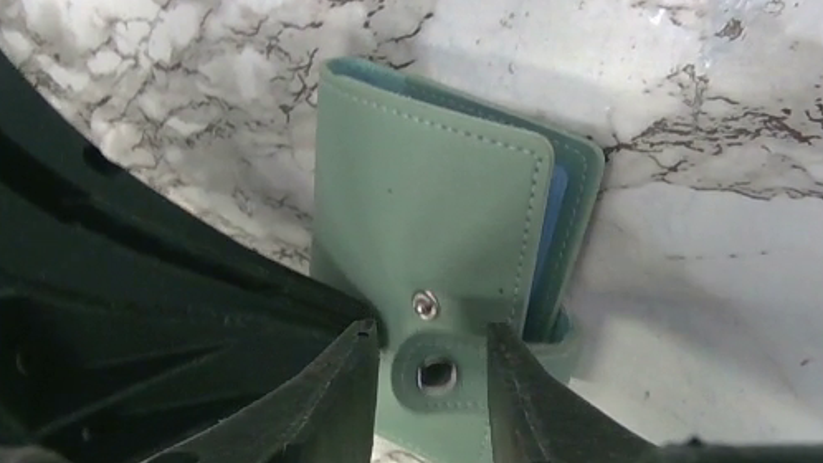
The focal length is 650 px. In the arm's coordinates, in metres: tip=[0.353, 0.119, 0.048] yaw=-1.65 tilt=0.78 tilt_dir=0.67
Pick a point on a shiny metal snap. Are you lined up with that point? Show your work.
Shiny metal snap: at (427, 306)
Where the gripper would land if it went straight down: (468, 313)
Offset right in the image: about -0.012 m
Offset up in the image: about 0.000 m
Image right, in the arm's axes = (cos(yaw), sin(yaw)) = (cos(-1.65), sin(-1.65)) = (-0.079, -0.997)
Image up, in the arm's axes = (-sin(yaw), cos(yaw)) = (0.997, -0.079)
Move = offset right * image right + offset up * image up = -0.012 * (-0.079, -0.997) + 0.000 * (0.997, -0.079) = (0.001, 0.012) m
Goal = tip + move = (0.353, 0.119) + (0.001, 0.012) = (0.354, 0.131) m
Length of the move = sqrt(0.001^2 + 0.012^2) = 0.012 m
Lined up (within 0.02 m)? 0.012 < 0.02, so yes
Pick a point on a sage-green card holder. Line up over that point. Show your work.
Sage-green card holder: at (456, 202)
Where the gripper would land if it went straight down: (468, 313)
Offset right in the image: about 0.000 m
Offset up in the image: about 0.029 m
Image right, in the arm's axes = (cos(yaw), sin(yaw)) = (cos(-1.65), sin(-1.65)) = (-0.079, -0.997)
Image up, in the arm's axes = (-sin(yaw), cos(yaw)) = (0.997, -0.079)
Move = offset right * image right + offset up * image up = 0.000 * (-0.079, -0.997) + 0.029 * (0.997, -0.079) = (0.029, -0.002) m
Goal = tip + move = (0.353, 0.119) + (0.029, -0.002) = (0.382, 0.117) m
Length of the move = sqrt(0.029^2 + (-0.002)^2) = 0.029 m
Lined up before the move (within 0.02 m)? 0.029 >= 0.02, so no
